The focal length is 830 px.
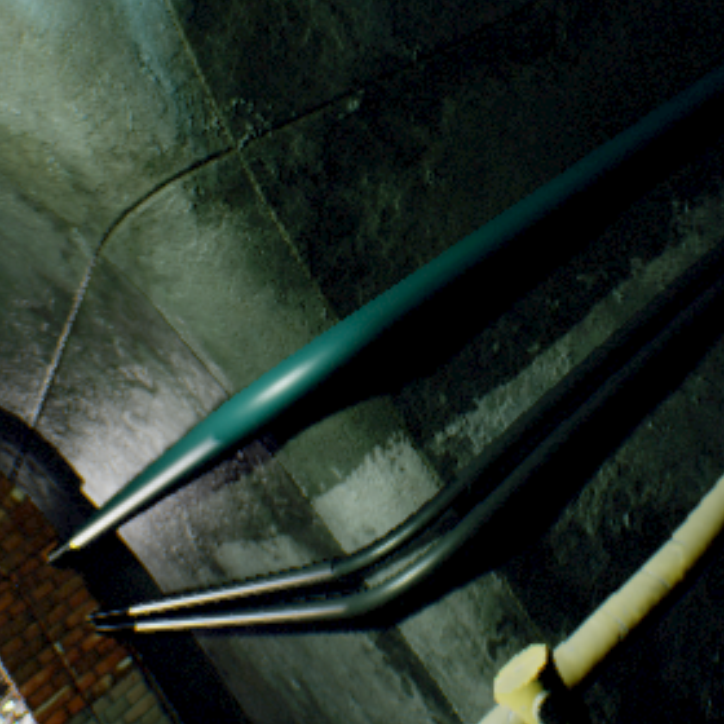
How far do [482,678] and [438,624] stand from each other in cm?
18

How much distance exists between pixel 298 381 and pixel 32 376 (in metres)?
2.14

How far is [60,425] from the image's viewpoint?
4.20m

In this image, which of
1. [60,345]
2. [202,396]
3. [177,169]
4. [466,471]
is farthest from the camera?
[60,345]

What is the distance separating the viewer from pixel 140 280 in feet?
7.72

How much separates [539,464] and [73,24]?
1.68 meters

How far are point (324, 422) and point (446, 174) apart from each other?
84 centimetres

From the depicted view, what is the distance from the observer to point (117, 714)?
637 cm

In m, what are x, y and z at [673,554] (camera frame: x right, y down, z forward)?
(0.34, 0.20, 0.91)

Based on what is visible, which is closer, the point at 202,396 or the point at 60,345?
the point at 202,396

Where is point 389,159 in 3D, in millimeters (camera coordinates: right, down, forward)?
(84, -621, 2440)

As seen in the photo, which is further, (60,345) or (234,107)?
(60,345)

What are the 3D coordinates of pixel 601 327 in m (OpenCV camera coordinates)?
(0.78, -0.12, 2.65)

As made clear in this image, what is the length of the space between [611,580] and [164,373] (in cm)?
147

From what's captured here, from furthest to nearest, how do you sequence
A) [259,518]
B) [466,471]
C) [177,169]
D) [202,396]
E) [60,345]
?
1. [60,345]
2. [259,518]
3. [202,396]
4. [466,471]
5. [177,169]

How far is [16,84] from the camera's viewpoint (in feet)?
6.75

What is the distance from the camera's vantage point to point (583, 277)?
2.66 meters

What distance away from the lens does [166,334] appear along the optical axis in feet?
8.14

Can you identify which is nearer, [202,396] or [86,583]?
[202,396]

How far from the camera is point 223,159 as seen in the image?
7.26 ft

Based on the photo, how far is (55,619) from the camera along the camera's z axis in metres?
6.34

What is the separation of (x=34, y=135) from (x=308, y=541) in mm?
1381

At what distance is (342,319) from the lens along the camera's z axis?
2.32 meters
